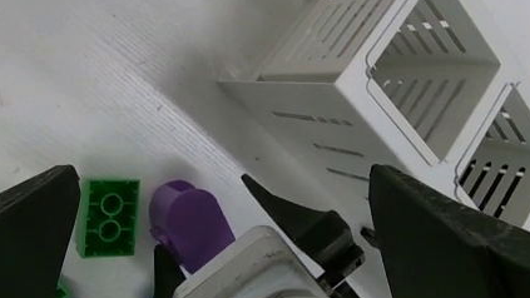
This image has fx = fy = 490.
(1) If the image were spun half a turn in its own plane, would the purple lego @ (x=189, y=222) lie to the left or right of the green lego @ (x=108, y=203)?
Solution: Left
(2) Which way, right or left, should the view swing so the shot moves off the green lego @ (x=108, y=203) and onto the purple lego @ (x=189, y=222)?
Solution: Right
